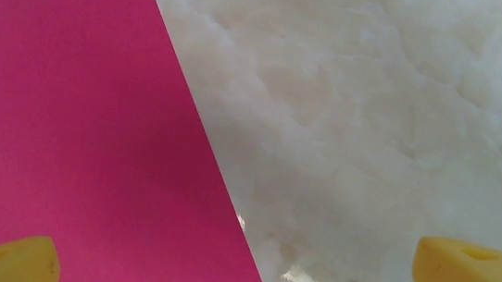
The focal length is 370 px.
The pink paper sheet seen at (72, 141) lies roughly 4 inches from the fingertips.
